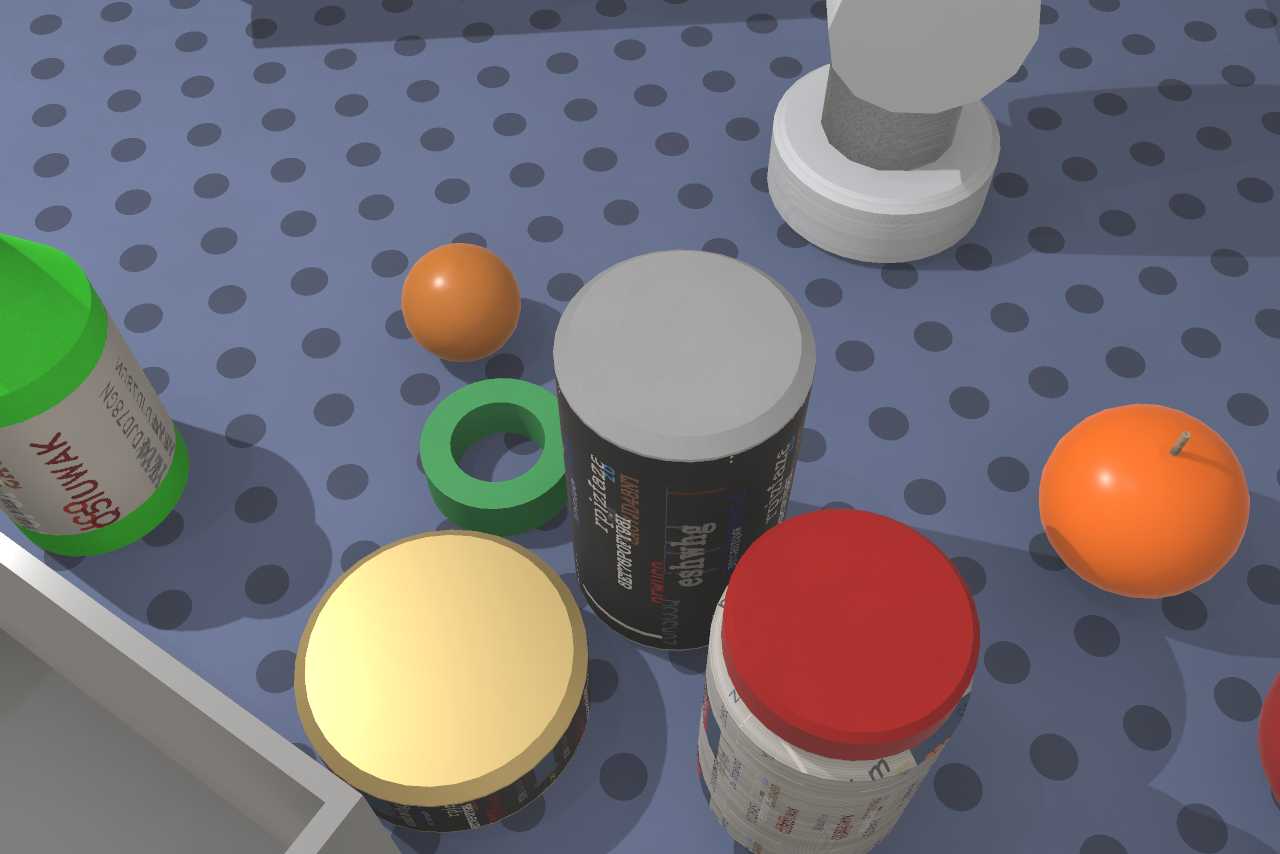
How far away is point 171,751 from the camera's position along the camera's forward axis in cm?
33.3

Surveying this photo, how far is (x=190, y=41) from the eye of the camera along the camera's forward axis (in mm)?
546

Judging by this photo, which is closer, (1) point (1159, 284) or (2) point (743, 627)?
(2) point (743, 627)

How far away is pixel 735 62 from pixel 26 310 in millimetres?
325

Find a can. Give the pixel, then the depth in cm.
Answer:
[677,433], 28.2 cm

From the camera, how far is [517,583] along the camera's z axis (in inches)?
14.05

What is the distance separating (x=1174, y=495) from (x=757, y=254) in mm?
188

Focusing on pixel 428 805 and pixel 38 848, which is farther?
pixel 38 848

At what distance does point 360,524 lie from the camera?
40.8 centimetres

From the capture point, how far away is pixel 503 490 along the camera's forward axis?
393mm

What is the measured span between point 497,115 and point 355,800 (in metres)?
0.384

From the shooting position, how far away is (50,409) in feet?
1.122

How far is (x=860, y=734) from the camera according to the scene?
0.844 feet

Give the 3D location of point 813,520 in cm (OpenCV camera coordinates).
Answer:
(4.1, 2.2, 28.6)

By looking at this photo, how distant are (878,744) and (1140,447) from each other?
0.153 m

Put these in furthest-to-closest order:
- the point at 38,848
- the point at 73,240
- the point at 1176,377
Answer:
the point at 73,240 > the point at 1176,377 > the point at 38,848

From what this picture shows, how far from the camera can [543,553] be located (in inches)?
15.81

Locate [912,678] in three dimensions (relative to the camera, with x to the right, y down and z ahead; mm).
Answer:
(60, 55, 264)
